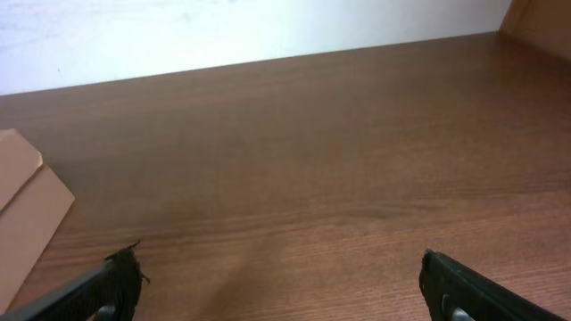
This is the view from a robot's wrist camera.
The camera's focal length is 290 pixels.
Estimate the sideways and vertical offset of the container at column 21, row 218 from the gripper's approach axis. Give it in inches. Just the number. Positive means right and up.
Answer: (-9.3, -3.4)
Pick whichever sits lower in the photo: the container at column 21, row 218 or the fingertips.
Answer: the fingertips
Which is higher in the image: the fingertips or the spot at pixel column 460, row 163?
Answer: the spot at pixel column 460, row 163
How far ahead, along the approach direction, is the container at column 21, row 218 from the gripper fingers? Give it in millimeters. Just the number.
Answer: 140
